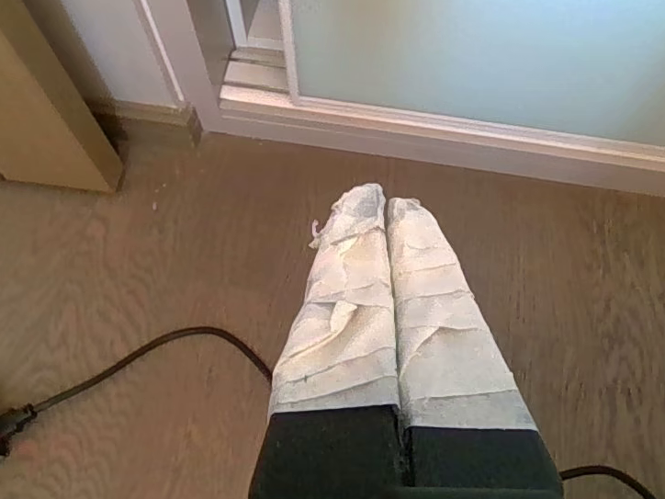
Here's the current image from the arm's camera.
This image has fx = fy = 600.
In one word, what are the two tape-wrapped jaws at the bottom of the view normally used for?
Gripping
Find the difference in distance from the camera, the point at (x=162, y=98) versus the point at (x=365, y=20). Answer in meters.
0.14
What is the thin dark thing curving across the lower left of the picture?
It is a black cable.
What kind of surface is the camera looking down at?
A brown wood-grain floor
